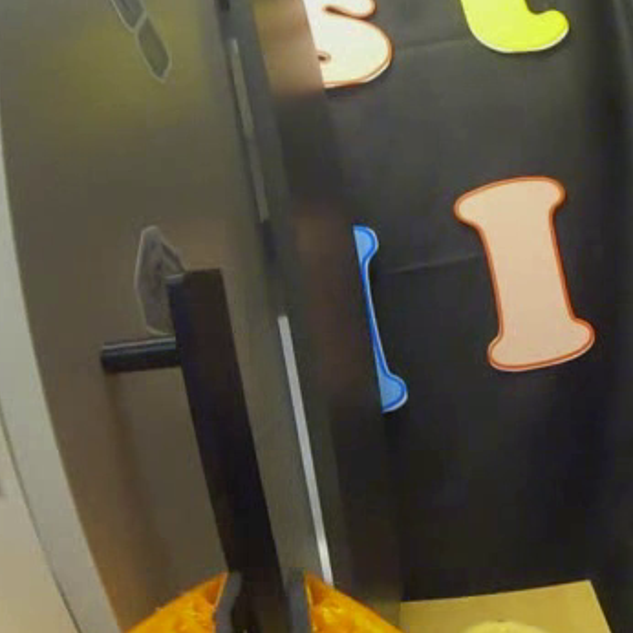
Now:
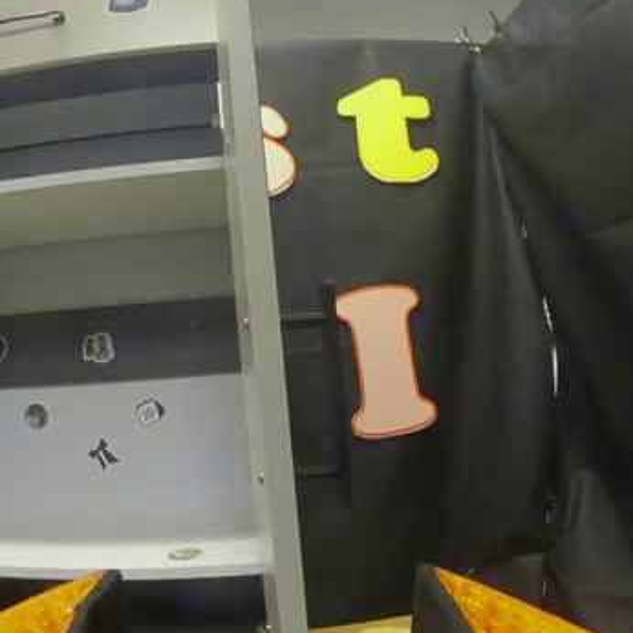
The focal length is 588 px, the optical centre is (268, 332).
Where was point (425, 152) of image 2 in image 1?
[549, 16]
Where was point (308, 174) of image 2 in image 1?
[407, 53]
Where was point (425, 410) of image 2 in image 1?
[579, 334]
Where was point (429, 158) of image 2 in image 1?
[554, 22]
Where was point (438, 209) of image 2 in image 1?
[576, 82]
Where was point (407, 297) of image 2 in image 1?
[548, 192]
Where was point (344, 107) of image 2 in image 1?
out of view
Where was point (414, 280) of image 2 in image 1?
[556, 171]
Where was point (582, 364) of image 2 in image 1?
out of view
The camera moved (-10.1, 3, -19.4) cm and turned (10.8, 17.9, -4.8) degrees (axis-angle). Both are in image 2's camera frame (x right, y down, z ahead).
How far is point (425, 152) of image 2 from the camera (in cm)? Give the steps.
In image 1: (549, 16)
Lens distortion: too large to triangulate
Estimated depth ≈ 119.1 cm
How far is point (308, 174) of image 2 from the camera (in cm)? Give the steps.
In image 1: (407, 53)
Lens distortion: too large to triangulate
Estimated depth ≈ 118.4 cm
